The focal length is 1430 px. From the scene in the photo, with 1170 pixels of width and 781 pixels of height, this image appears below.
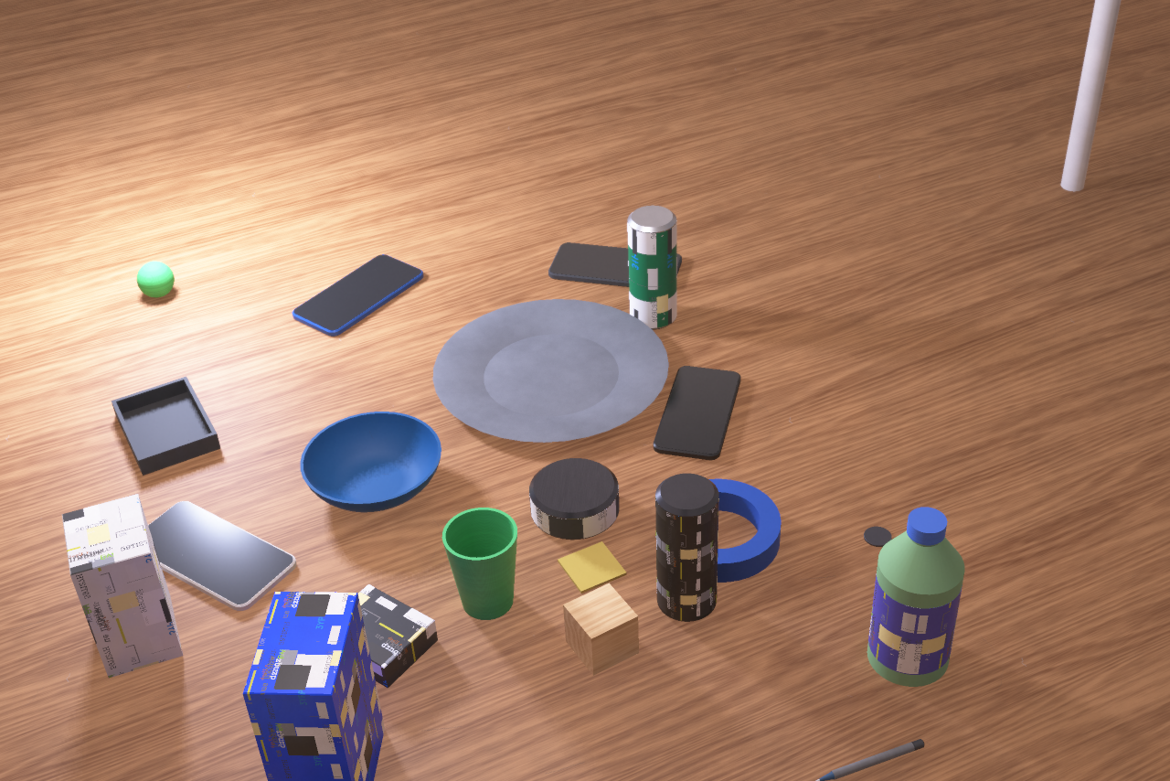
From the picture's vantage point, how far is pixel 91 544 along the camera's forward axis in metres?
1.182

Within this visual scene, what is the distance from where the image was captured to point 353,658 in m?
1.065

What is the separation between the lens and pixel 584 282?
1.682 meters

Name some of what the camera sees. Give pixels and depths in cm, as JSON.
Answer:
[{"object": "ball", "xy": [155, 279], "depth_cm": 166.8}, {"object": "pen", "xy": [873, 760], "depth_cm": 112.5}]

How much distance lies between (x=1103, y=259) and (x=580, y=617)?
0.847 meters

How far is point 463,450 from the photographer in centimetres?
145.3

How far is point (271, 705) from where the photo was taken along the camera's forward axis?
1.012m

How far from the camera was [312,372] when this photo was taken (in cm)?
156.7

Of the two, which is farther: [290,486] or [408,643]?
[290,486]

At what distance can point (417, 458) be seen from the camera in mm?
1429

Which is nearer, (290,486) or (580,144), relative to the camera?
(290,486)

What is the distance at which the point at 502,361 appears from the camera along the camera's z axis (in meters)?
1.562

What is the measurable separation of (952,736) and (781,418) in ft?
1.374

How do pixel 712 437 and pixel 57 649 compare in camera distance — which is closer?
pixel 57 649

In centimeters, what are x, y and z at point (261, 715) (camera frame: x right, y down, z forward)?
(-23.0, 23.2, 102.0)

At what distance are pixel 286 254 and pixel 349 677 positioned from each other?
0.823 metres

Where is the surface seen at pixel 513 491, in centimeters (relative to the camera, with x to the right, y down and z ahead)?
(-7.0, 9.9, 140.1)

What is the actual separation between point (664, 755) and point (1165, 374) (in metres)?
0.722
